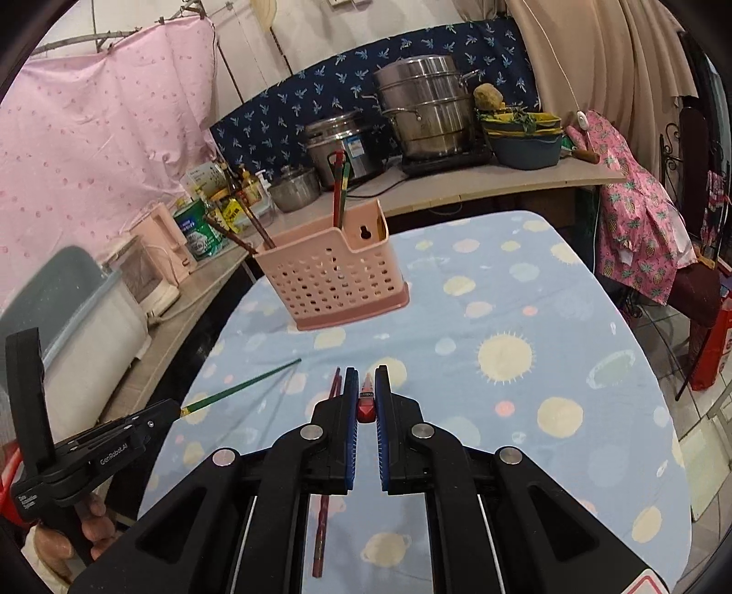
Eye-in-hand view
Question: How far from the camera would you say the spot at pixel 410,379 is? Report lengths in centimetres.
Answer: 30.5 cm

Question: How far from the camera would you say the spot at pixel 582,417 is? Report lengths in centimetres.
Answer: 19.2 cm

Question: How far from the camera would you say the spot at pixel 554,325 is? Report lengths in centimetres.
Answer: 28.1 cm

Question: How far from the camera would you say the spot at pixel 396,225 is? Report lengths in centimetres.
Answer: 68.3 cm

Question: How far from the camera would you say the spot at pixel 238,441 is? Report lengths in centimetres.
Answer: 31.1 cm

